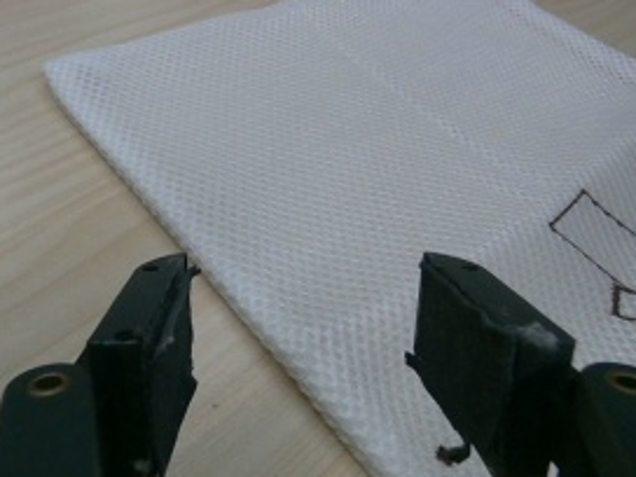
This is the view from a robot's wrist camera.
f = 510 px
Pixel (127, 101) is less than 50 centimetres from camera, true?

yes

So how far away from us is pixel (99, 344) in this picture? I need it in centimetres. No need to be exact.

Pixel (99, 344) sits about 7 centimetres away.

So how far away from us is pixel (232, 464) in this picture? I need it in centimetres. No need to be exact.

14 centimetres.

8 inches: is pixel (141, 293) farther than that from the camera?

no

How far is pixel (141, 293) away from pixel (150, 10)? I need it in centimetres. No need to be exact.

~23 centimetres

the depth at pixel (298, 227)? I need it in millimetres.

190 millimetres or so.

